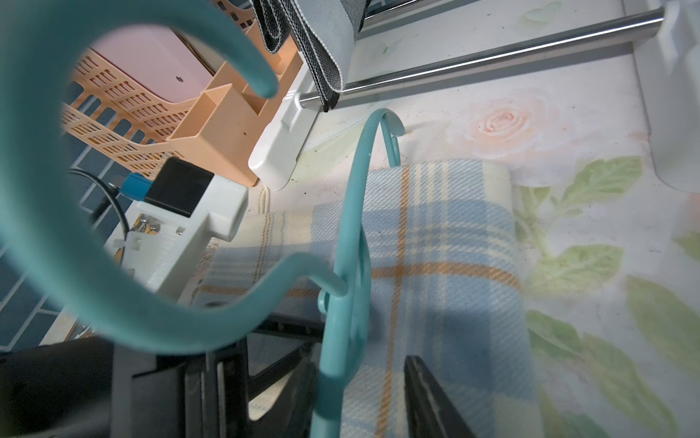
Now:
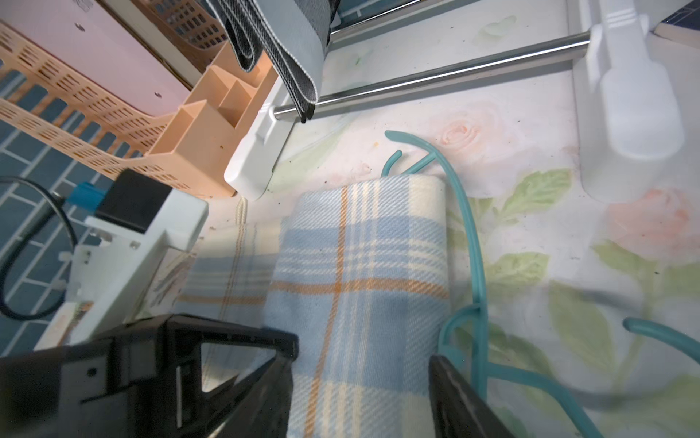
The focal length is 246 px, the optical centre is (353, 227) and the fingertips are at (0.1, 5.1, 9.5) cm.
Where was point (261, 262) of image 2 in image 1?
[293, 251]
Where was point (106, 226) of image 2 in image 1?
[155, 211]
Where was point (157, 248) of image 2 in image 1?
[201, 232]
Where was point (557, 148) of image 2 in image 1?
[622, 134]
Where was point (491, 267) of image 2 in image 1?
[554, 260]
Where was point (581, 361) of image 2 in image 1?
[673, 364]
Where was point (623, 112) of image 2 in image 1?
out of view
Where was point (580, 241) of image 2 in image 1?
[660, 232]
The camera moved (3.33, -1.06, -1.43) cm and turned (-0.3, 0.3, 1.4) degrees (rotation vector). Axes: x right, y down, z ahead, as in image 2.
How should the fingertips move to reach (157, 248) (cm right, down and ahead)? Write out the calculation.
Match in image 1: (201, 232)
Lens distortion: small
Corrected for the turn = (201, 232) rotated by (0.3, -0.3, -1.4) degrees = (199, 234)
Disparity in x = 199 - 157 = 42 px
Pixels from centre = 199 - 353 = -154 px
Depth = (focal length × move right - pixels from centre × move ahead) / disparity = (246 × 3.33 - (-154) × (-1.43)) / 42 = (819.18 - 220.22) / 42 = 598.96 / 42 = 14.3 cm
Right of the camera = (x - centre x) × depth / focal length = (157 - 353) × 14.3 / 246 = -11.4 cm
Down from the camera = (y - centre y) × depth / focal length = (248 - 227) × 14.3 / 246 = 1.2 cm
From the fingertips = (right, down, depth) - fingertips = (-11.4, 1.2, 14.3) - (0.1, 5.1, 9.5) = (-11.5, -3.9, 4.8) cm
Is that point where the fingertips would close? no
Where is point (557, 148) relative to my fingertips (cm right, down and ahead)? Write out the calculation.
Match in image 1: (622, 134)
Lens distortion: small
Corrected for the turn = (622, 134) rotated by (0.3, -0.3, -1.4) degrees = (617, 127)
Disparity in x = 617 - 557 = 60 px
Pixels from centre = 617 - 353 = 264 px
Depth = (focal length × move right - pixels from centre × move ahead) / disparity = (246 × 3.33 - 264 × (-1.43)) / 60 = (819.18 - (-377.52)) / 60 = 1196.7 / 60 = 19.9 cm
Right of the camera ≈ 16.5 cm
Down from the camera ≈ -6.0 cm
From the fingertips = (right, down, depth) - fingertips = (16.5, -6.0, 19.9) - (0.1, 5.1, 9.5) = (16.4, -11.1, 10.4) cm
Is that point where the fingertips would close? no
